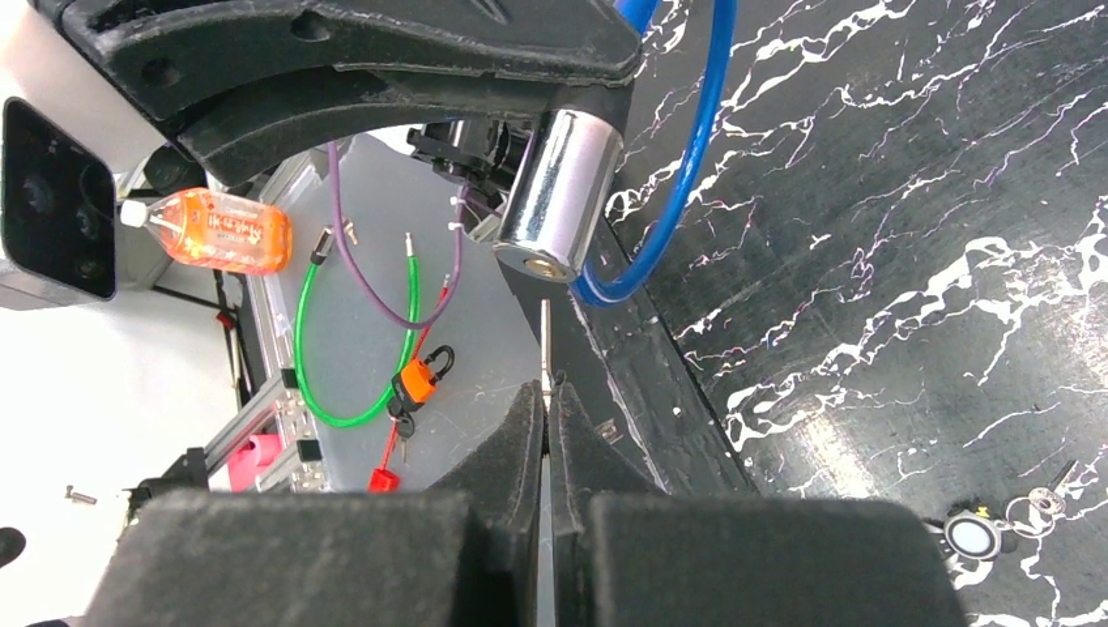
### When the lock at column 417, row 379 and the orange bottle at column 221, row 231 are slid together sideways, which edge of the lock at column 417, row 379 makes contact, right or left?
left

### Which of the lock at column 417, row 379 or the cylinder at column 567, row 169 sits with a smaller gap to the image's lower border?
the lock

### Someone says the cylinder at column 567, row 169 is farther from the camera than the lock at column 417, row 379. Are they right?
no

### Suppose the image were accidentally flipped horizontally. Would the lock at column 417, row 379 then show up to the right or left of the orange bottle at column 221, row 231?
left

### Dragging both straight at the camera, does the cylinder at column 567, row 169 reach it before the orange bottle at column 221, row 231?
yes

